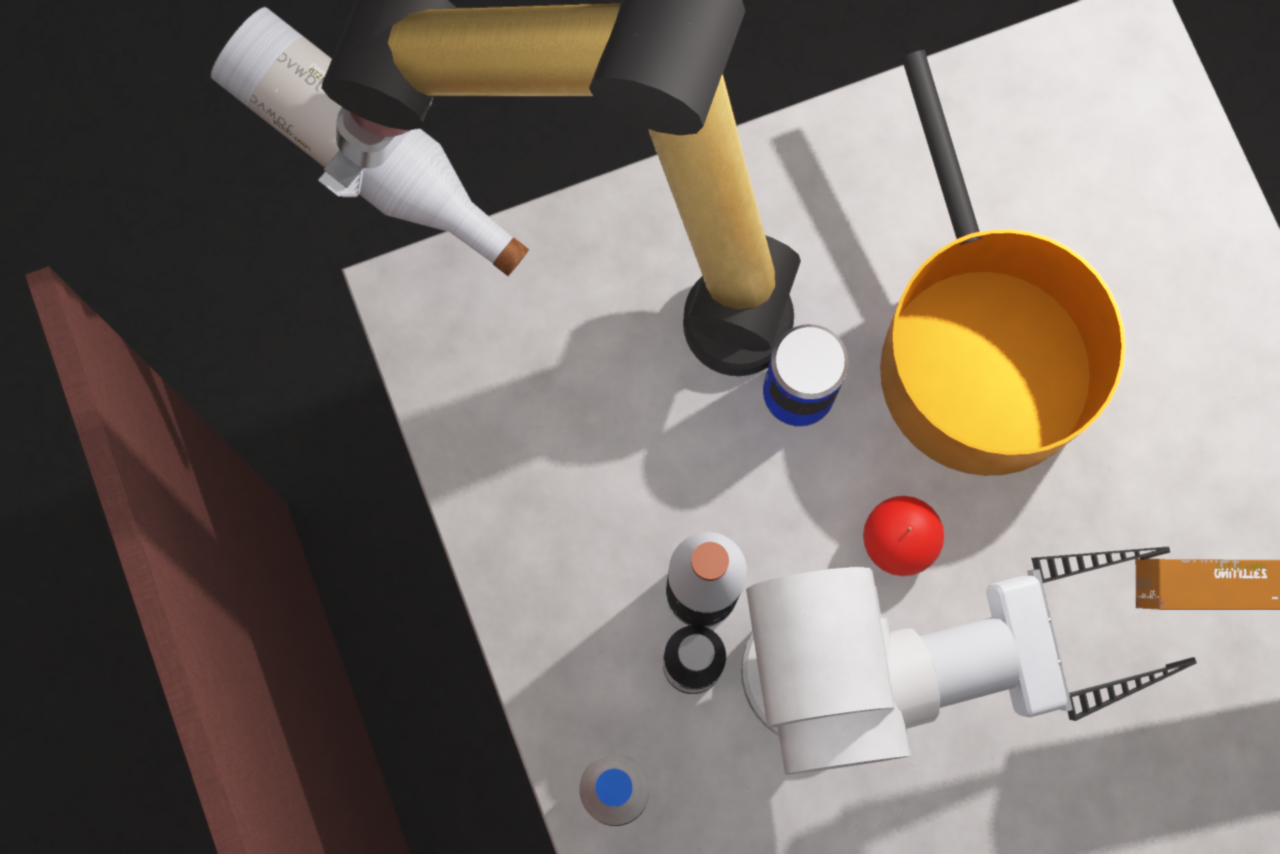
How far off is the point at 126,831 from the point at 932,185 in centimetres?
142.2

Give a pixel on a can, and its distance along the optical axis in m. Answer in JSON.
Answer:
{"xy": [805, 374], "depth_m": 1.696}

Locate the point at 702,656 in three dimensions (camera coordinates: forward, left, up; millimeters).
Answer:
(1659, -52, -191)

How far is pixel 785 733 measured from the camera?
152.3 cm

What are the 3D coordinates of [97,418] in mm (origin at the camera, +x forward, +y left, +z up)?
(1575, 429, 7)

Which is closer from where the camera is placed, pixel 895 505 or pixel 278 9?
pixel 895 505

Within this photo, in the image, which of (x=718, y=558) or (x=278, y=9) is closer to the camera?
(x=718, y=558)

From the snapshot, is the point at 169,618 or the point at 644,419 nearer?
the point at 169,618

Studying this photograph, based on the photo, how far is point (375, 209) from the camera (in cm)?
278.3

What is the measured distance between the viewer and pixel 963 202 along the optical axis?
1.731m

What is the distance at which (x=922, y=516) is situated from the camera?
1.732m

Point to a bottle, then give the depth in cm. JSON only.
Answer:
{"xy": [614, 789], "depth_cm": 160.0}

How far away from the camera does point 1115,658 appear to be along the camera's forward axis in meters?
1.769

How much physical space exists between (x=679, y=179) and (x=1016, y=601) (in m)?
0.440

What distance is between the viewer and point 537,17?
1.303 metres

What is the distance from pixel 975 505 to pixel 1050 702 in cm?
27.6

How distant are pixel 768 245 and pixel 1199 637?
1.722 feet

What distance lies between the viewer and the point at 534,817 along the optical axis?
261.2 centimetres

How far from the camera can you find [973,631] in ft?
5.101
